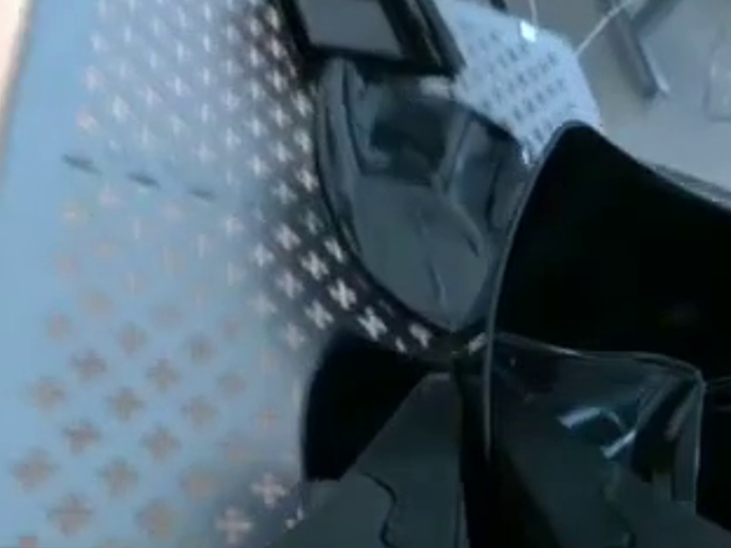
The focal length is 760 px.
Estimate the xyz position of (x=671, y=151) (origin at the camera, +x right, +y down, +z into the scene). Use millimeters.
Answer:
(1002, -404, 2470)

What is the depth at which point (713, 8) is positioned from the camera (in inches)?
132.85

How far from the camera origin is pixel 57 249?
0.577ft

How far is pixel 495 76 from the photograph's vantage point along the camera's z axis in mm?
318

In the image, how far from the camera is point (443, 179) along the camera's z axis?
9.07 inches

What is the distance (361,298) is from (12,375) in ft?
0.302

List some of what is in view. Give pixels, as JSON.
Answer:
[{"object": "glossy black wavy-edged plate", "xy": [692, 408]}]

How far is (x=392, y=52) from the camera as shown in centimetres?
25.6

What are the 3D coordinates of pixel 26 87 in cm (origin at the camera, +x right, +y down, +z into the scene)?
(-8.8, -4.9, 19.8)

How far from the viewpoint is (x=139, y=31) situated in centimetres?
22.9

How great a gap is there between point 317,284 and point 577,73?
204 millimetres

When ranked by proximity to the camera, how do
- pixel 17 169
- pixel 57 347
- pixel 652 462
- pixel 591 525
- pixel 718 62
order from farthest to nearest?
pixel 718 62 > pixel 17 169 > pixel 57 347 > pixel 652 462 > pixel 591 525

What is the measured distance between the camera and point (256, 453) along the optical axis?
171 millimetres

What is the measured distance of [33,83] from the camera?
0.200m

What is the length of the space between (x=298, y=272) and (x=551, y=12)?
2.652 meters

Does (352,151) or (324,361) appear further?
(352,151)

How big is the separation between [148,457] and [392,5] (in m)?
0.185

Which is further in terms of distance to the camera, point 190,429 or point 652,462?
point 190,429
